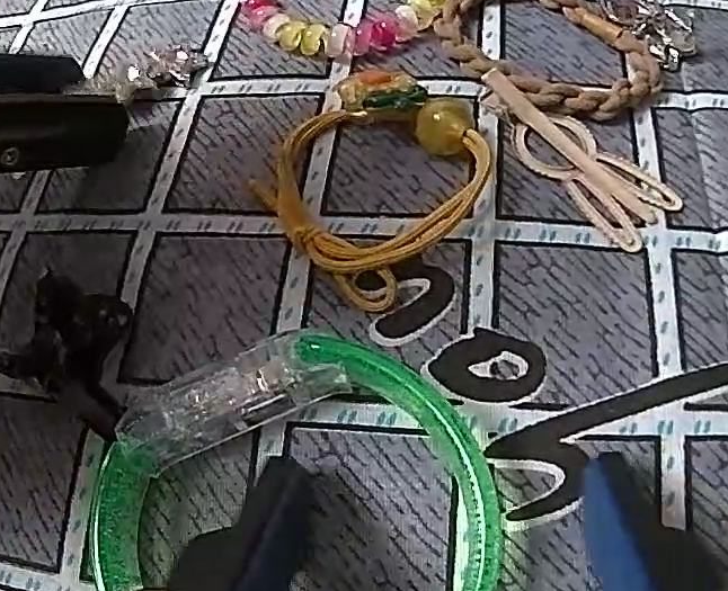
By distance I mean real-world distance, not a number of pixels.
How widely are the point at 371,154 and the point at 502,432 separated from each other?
0.073 metres

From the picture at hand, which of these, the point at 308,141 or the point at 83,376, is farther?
the point at 308,141

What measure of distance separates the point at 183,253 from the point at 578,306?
89mm

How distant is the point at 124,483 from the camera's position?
0.126 metres

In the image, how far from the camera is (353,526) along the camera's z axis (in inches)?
4.92

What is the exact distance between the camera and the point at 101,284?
6.15 inches

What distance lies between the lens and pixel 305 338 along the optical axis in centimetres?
12.7

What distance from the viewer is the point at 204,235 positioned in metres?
0.159

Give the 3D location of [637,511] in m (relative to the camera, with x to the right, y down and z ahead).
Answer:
(0.040, 0.032, 0.094)

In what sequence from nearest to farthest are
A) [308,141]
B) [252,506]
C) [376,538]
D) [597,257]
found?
[252,506] < [376,538] < [597,257] < [308,141]

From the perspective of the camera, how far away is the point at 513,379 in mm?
134

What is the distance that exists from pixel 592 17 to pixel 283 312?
11.5 centimetres

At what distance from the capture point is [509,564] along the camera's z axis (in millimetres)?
118

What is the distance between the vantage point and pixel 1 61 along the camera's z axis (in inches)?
6.28

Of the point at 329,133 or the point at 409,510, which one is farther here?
the point at 329,133

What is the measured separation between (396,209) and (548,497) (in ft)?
0.234

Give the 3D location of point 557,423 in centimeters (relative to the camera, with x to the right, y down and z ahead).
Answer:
(3.7, 2.5, 12.9)

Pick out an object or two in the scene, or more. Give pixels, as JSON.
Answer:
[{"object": "green bangle", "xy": [300, 534]}]
